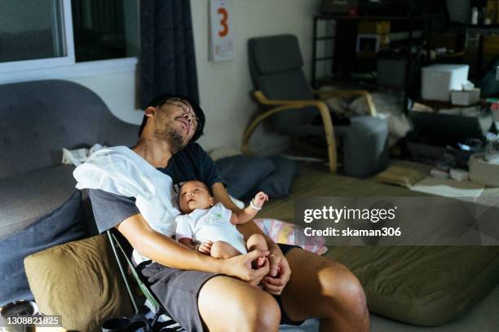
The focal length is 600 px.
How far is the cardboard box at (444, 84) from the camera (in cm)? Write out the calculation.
Endpoints: (420, 82), (467, 82)
Physical size ≈ 36.2 cm
Apparent size = 467 - 420 = 47 px
Depth = focal length * physical size / apparent size = 600 * 36.2 / 47 = 462.1 cm
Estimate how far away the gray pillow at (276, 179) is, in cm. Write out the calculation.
Endpoints: (249, 196), (297, 164)
Physical size ≈ 34.8 cm
Apparent size = sqrt((297 - 249)^2 + (196 - 164)^2) = 58 px
Depth = focal length * physical size / apparent size = 600 * 34.8 / 58 = 360.0 cm
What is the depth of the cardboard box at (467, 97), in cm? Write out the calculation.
Endpoints: (450, 99), (480, 95)
Physical size ≈ 21.9 cm
Apparent size = sqrt((480 - 450)^2 + (99 - 95)^2) = 30 px
Depth = focal length * physical size / apparent size = 600 * 21.9 / 30 = 438.0 cm
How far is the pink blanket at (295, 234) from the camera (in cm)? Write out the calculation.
Endpoints: (254, 222), (325, 241)
Physical size ≈ 33.8 cm
Apparent size = sqrt((325 - 254)^2 + (241 - 222)^2) = 73 px
Depth = focal length * physical size / apparent size = 600 * 33.8 / 73 = 277.8 cm
